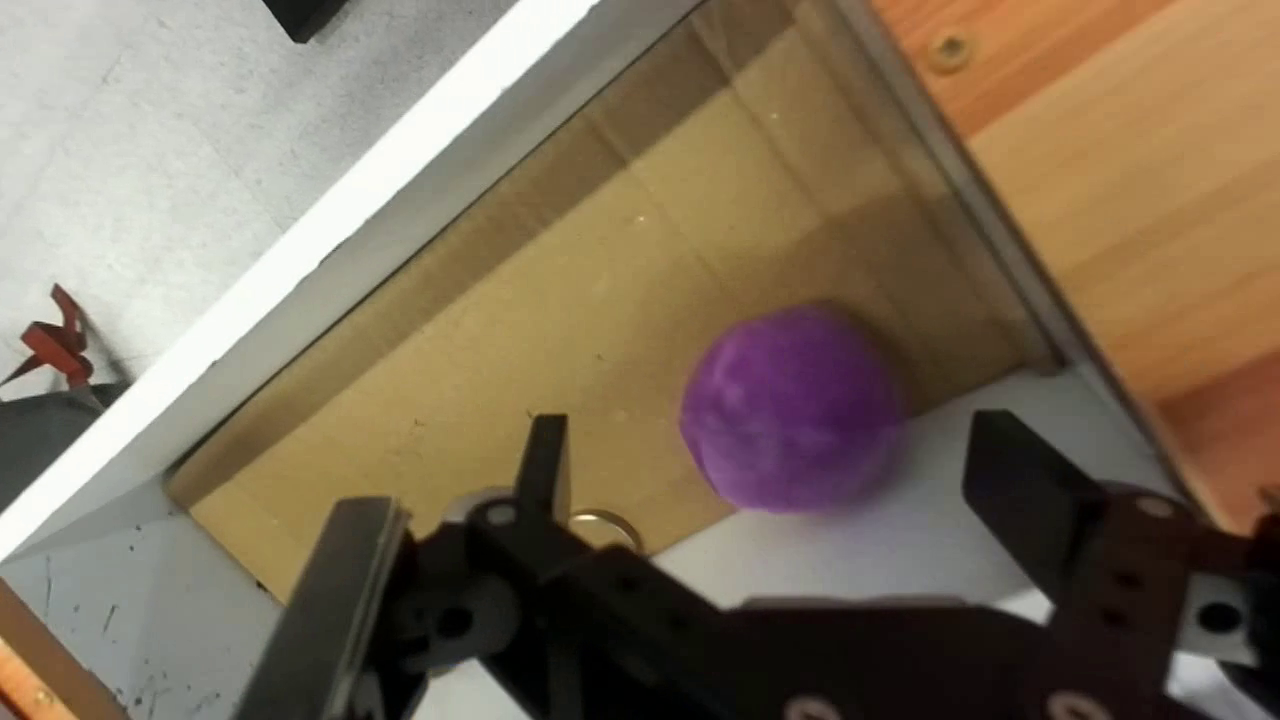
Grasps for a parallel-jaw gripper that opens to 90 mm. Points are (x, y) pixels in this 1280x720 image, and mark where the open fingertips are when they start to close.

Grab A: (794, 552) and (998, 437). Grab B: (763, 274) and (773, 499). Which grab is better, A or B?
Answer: B

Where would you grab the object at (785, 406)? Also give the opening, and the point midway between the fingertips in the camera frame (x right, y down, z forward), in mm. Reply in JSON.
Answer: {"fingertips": [[656, 394], [933, 395]], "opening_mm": 90, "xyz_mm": [50, 11, 244]}

